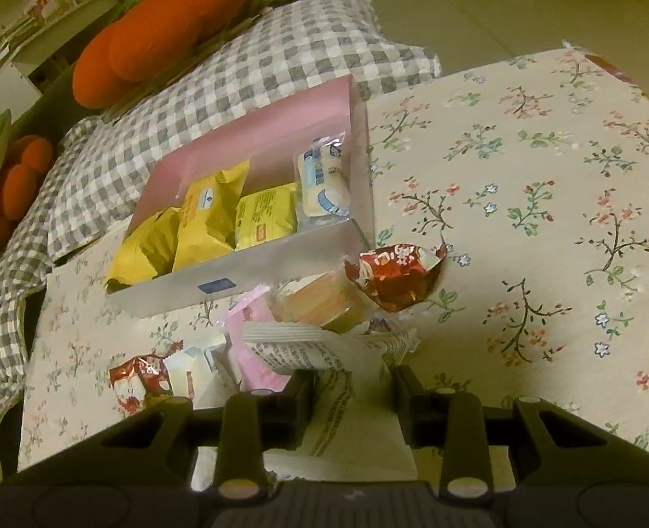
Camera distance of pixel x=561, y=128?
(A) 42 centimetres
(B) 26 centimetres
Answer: B
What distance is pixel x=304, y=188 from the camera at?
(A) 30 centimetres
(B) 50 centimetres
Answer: A
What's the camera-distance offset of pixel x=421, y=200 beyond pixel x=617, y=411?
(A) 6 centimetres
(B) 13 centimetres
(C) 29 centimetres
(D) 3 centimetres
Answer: B
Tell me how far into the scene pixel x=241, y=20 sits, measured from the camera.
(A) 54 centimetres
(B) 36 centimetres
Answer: A
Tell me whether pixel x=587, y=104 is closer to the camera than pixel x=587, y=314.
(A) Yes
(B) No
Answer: B
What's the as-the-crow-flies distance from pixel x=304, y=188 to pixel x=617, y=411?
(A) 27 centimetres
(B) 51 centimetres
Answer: A
